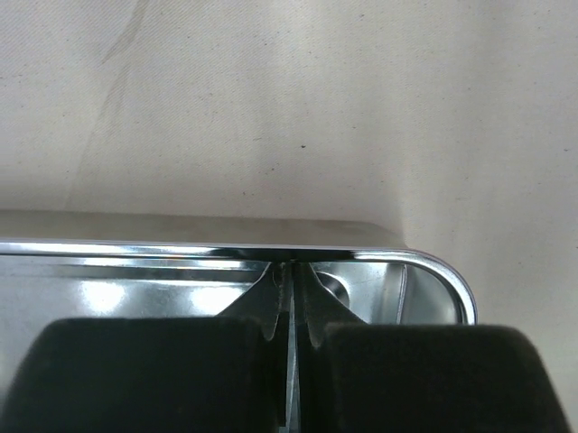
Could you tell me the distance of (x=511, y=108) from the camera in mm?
131

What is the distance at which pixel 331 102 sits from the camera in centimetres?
12.9

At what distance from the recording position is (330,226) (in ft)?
0.446

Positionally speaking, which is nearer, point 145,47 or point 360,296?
point 145,47

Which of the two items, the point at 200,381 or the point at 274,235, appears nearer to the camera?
the point at 200,381

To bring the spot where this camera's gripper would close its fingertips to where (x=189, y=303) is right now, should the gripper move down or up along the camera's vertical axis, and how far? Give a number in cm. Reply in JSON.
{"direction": "down", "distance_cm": 1.9}

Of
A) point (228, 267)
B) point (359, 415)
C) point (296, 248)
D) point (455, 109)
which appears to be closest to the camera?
point (359, 415)

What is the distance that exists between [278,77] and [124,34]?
2.15 inches

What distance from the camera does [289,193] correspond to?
0.140 meters

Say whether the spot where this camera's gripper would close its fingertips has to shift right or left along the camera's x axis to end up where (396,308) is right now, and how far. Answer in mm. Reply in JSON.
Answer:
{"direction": "right", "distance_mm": 46}

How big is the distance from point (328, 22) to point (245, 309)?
0.325ft

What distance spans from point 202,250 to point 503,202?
0.120 metres

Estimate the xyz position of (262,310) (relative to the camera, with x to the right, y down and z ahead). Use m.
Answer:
(-0.008, 0.022, 0.086)

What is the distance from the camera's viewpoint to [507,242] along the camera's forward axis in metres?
0.149

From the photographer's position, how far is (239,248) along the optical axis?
0.349ft

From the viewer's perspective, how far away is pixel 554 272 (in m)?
0.155

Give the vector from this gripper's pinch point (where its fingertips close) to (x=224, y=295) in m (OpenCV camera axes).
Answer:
(-0.030, 0.015, 0.007)

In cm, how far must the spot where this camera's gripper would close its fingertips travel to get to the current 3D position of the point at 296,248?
4.5

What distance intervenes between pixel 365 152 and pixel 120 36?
0.315 ft

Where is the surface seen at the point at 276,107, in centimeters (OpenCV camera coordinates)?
(-0.7, -4.1, 12.9)

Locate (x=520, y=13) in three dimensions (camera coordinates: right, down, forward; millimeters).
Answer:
(78, -71, 120)

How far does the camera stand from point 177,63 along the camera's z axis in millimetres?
124

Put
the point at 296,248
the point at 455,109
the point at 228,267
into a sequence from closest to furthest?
the point at 296,248, the point at 455,109, the point at 228,267

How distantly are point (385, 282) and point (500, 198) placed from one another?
0.192 feet

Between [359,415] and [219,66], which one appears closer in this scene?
[359,415]

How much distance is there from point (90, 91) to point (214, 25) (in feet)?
0.167

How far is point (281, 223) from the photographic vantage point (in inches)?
5.38
